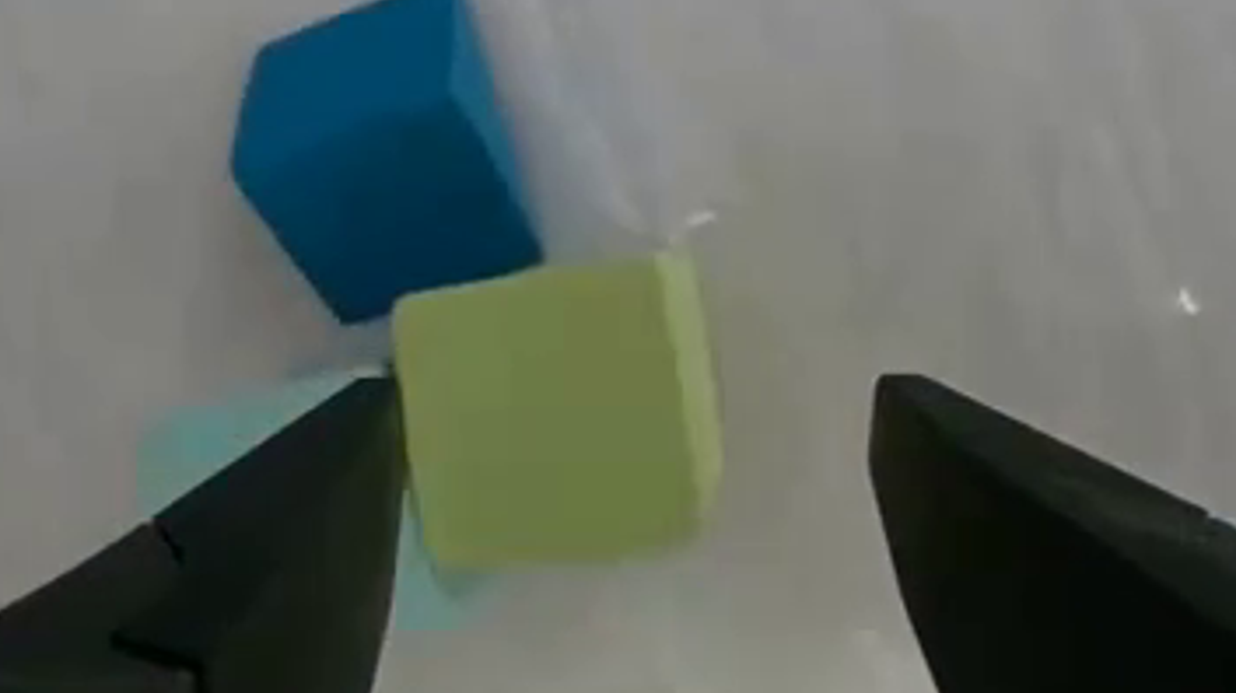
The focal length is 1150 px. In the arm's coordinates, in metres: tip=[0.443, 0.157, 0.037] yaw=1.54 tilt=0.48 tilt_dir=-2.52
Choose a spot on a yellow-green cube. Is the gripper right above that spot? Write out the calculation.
Yellow-green cube: at (554, 411)
Going straight down, the gripper lands at: (678, 440)
Gap right in the image ≈ -0.012 m
Gap up in the image ≈ 0.003 m
Image right, in the arm's axes = (cos(yaw), sin(yaw)) = (cos(1.54), sin(1.54)) = (0.031, 1.000)
Image up, in the arm's axes = (-sin(yaw), cos(yaw)) = (-1.000, 0.031)
Move = gap right * image right + gap up * image up = -0.012 * (0.031, 1.000) + 0.003 * (-1.000, 0.031) = (-0.003, -0.012) m
Goal = tip + move = (0.443, 0.157) + (-0.003, -0.012) = (0.440, 0.145) m
Length of the move = sqrt((-0.003)^2 + (-0.012)^2) = 0.012 m
Lined up (within 0.02 m)? 0.012 < 0.02, so yes
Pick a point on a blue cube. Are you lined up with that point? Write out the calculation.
Blue cube: at (372, 145)
Going straight down, the gripper lands at: (678, 440)
Gap right in the image ≈ -0.039 m
Gap up in the image ≈ 0.032 m
Image right, in the arm's axes = (cos(yaw), sin(yaw)) = (cos(1.54), sin(1.54)) = (0.031, 1.000)
Image up, in the arm's axes = (-sin(yaw), cos(yaw)) = (-1.000, 0.031)
Move = gap right * image right + gap up * image up = -0.039 * (0.031, 1.000) + 0.032 * (-1.000, 0.031) = (-0.033, -0.038) m
Goal = tip + move = (0.443, 0.157) + (-0.033, -0.038) = (0.410, 0.119) m
Length of the move = sqrt((-0.033)^2 + (-0.038)^2) = 0.050 m
Lined up (within 0.02 m)? 0.050 >= 0.02, so no
